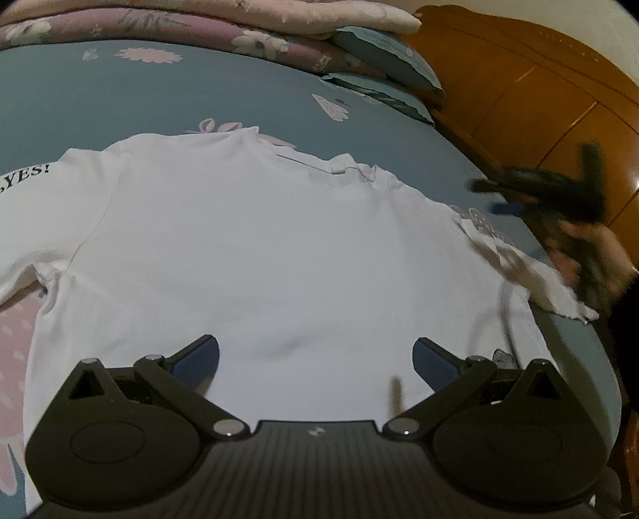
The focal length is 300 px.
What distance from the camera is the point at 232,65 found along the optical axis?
51.5 centimetres

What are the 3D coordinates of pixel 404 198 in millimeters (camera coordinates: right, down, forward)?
(110, -88, 351)

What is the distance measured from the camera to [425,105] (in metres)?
0.925

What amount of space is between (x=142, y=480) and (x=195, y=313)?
0.116 metres

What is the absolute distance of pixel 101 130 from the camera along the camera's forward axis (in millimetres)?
213

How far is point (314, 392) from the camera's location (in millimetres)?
147

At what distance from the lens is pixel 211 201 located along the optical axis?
207mm

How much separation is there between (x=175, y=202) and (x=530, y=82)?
1.015m

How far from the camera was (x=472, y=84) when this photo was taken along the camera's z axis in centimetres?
77.5

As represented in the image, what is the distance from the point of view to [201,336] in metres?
0.128

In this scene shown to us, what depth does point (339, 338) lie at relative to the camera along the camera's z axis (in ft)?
0.580

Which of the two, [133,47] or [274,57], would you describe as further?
[274,57]

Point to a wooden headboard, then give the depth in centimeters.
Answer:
(538, 88), 57.5 centimeters

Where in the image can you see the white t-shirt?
(255, 248)

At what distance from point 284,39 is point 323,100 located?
1.195 feet

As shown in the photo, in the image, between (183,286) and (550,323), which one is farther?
(550,323)

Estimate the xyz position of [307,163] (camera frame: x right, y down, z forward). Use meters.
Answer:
(-0.009, -0.113, 0.302)

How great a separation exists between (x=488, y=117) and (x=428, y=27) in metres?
0.698

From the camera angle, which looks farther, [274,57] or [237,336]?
[274,57]
